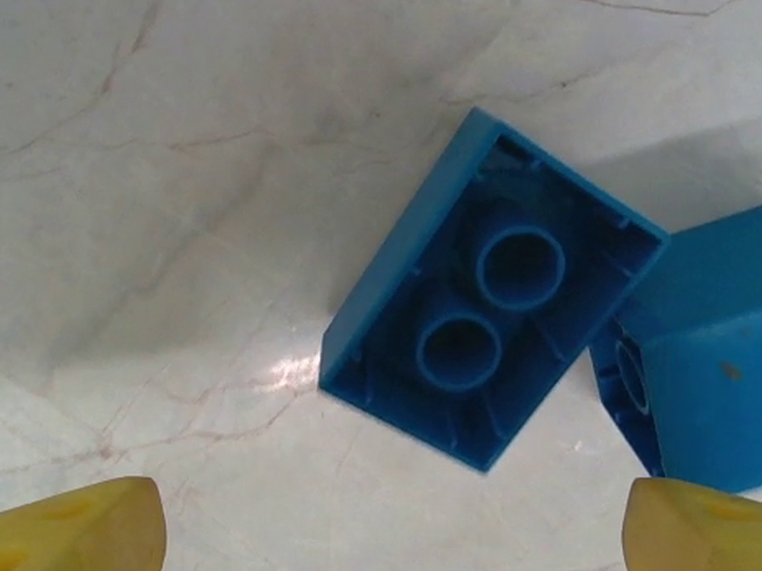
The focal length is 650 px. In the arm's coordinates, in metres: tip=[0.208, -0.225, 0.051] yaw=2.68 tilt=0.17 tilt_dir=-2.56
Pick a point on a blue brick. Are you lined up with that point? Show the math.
Blue brick: at (757, 365)
Where the gripper would land: (378, 396)
Gap right in the picture: about 0.052 m
Gap up in the picture: about 0.021 m
Picture right, in the arm's axes = (cos(yaw), sin(yaw)) = (cos(2.68), sin(2.68)) = (-0.895, 0.445)
Picture up, in the arm's axes = (-sin(yaw), cos(yaw)) = (-0.445, -0.895)
Move = gap right * picture right + gap up * picture up = 0.052 * (-0.895, 0.445) + 0.021 * (-0.445, -0.895) = (-0.056, 0.004) m
New position = tip + move = (0.208, -0.225) + (-0.056, 0.004) = (0.152, -0.221) m
Length of the move = sqrt((-0.056)^2 + 0.004^2) = 0.056 m
Lined up (within 0.02 m)? 0.056 >= 0.02, so no
